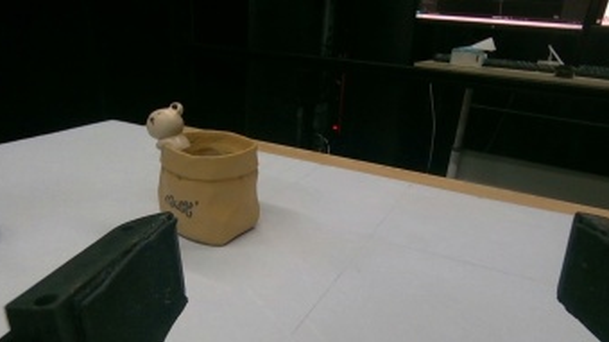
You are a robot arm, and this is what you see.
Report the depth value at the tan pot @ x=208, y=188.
About 297 mm.
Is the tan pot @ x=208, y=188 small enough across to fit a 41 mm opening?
No.
